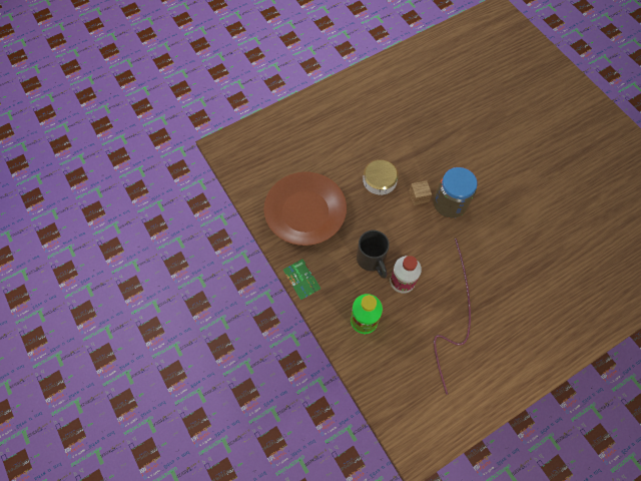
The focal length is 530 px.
**Tell me if the spot at pixel 450,179 is nearer to the camera than 2.9 m. (Y/N)**
Y

**Along the viewing direction, how far away is the spot at pixel 368,181 (metres)?**
1.3

**What is the depth value of the bottle at 405,274 (metres)?**
1.1

**What is the true 3D distance from the card at 301,279 to the spot at pixel 340,149 (metres)?**
0.4

